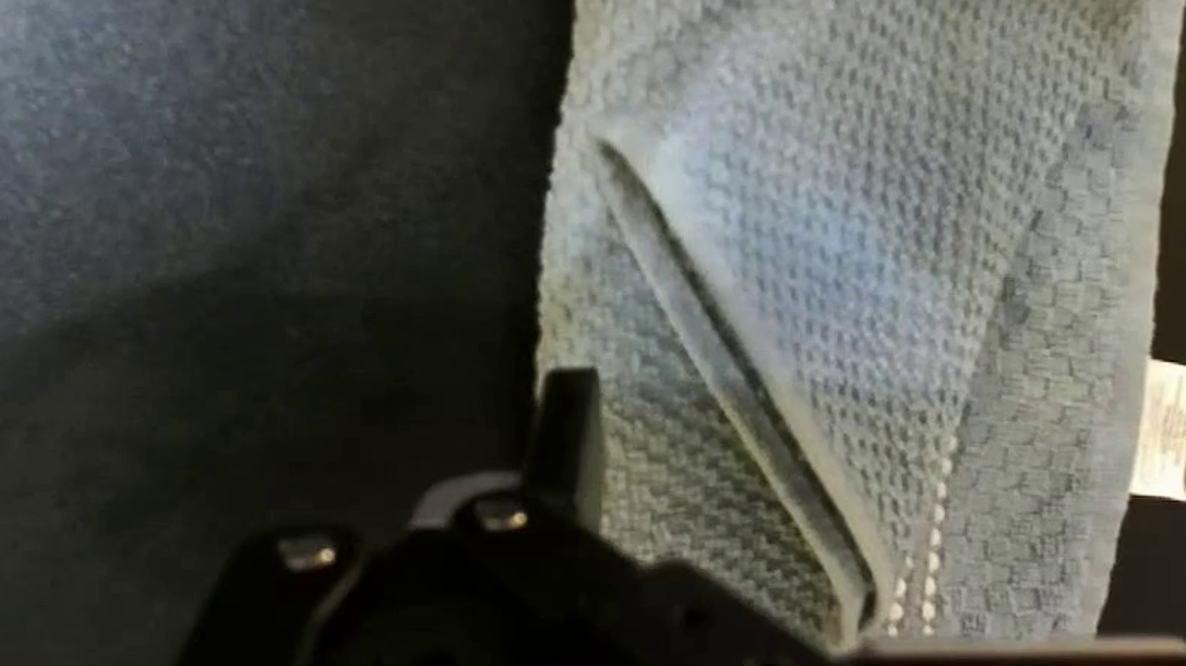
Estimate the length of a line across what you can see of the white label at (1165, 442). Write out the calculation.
Physical span ~ 3.5 cm
Opposite edges: (1159, 497), (1175, 364)
Span in pixels = sqrt((1175 - 1159)**2 + (497 - 364)**2) = 134 px
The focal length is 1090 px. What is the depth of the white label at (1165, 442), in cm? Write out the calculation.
Depth = focal length * physical span / span in pixels = 1090 * 3.5 / 134 = 28.5 cm
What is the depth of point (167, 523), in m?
0.187
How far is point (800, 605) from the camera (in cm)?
21.0
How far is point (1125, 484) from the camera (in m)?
0.270
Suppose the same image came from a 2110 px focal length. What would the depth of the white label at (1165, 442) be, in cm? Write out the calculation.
Depth = focal length * physical span / span in pixels = 2110 * 3.5 / 134 = 55.1 cm
